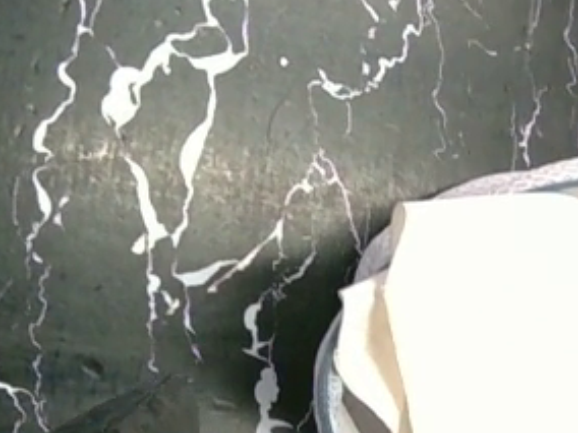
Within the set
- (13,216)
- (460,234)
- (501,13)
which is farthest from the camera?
(501,13)

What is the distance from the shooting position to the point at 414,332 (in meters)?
0.235

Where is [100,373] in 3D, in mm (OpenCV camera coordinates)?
(-60, 52, 300)

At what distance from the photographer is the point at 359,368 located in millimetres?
234

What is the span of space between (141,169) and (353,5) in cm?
10.1

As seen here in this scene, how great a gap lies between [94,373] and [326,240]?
0.301 feet

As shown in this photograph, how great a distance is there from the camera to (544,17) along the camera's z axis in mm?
364

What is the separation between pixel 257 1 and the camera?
12.91 inches

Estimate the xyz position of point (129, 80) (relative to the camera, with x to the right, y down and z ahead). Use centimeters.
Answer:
(-5.1, -4.5, 31.2)

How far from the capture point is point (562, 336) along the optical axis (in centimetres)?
25.5

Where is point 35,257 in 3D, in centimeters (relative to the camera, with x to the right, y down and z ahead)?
(-7.8, 1.4, 29.8)

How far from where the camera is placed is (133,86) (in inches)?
12.28

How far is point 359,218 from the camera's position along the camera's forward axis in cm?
33.2

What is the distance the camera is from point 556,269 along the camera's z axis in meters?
0.253

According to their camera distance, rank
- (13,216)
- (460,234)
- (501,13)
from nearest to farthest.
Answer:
(460,234) → (13,216) → (501,13)

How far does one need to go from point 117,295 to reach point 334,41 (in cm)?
12.1

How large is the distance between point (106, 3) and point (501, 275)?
6.35 inches

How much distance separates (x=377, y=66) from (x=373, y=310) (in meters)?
0.134

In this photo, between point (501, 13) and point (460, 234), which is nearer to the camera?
point (460, 234)

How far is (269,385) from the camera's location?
316 mm

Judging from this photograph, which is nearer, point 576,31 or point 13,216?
point 13,216

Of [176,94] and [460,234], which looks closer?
[460,234]

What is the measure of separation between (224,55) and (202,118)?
0.079 feet
